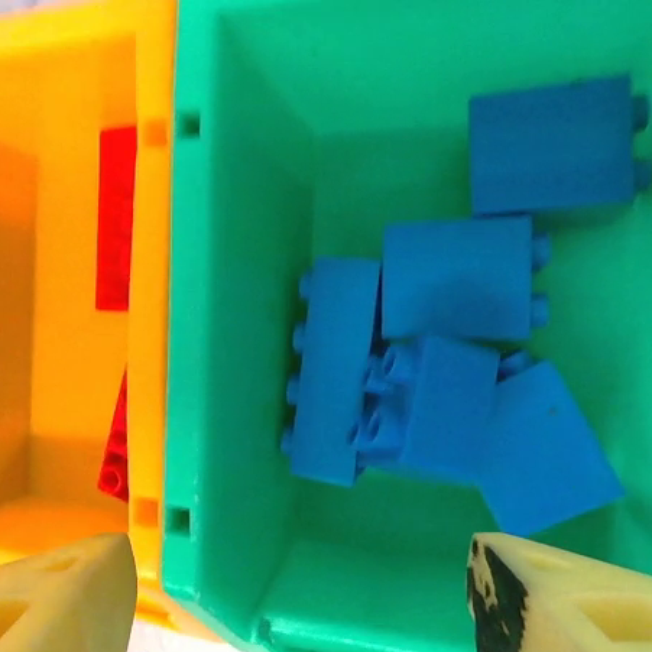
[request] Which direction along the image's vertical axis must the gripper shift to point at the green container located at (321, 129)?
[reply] Up.
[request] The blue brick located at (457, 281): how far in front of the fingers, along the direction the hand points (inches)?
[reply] Approximately 2.9 inches.
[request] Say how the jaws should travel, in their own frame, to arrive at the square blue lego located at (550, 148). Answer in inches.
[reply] Right 2.5 inches, up 2.2 inches and forward 3.2 inches.
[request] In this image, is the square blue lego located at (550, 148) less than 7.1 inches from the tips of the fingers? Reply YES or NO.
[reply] YES.
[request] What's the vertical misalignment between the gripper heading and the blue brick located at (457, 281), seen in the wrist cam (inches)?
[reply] Up 0.9 inches.
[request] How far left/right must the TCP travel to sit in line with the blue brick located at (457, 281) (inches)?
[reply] Right 1.6 inches.
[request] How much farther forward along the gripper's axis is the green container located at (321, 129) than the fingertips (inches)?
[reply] Approximately 4.9 inches.
